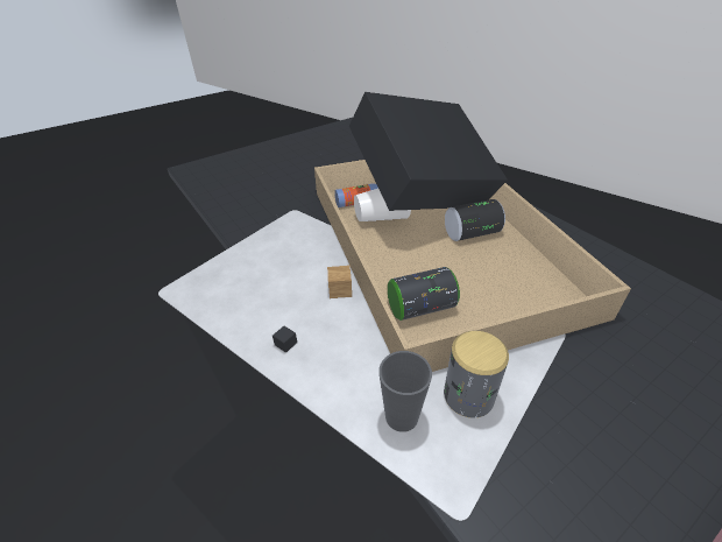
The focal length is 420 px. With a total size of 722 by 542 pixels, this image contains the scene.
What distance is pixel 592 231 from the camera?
2.54 meters

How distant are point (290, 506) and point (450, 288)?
1.09m

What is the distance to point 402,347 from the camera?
60.8cm

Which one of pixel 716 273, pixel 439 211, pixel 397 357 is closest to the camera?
pixel 397 357

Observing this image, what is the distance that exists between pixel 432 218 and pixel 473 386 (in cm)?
51.7

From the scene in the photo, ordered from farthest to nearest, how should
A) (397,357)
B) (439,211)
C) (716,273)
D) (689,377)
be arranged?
(716,273)
(439,211)
(689,377)
(397,357)

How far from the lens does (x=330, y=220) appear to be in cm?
97.6

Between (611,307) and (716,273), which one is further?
(716,273)

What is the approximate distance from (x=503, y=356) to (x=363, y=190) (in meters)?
0.59

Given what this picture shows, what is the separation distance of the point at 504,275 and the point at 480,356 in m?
0.32

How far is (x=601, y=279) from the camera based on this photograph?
72.9cm

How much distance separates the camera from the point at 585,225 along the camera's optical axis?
2.58m

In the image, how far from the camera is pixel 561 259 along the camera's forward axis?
2.677ft

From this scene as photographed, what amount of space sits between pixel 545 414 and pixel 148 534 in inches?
53.41

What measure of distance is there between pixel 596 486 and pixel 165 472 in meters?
1.45

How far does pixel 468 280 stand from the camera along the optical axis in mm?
813

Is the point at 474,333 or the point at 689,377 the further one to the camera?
the point at 689,377

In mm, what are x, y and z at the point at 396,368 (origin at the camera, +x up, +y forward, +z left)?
(-134, 570, -49)

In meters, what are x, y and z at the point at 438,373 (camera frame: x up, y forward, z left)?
(-0.161, 0.654, -0.122)

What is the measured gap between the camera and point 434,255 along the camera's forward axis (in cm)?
87.4

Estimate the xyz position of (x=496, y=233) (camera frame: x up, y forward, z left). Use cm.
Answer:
(8.3, 92.9, -30.4)

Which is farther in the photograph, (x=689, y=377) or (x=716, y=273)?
(x=716, y=273)

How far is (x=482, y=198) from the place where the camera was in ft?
3.00
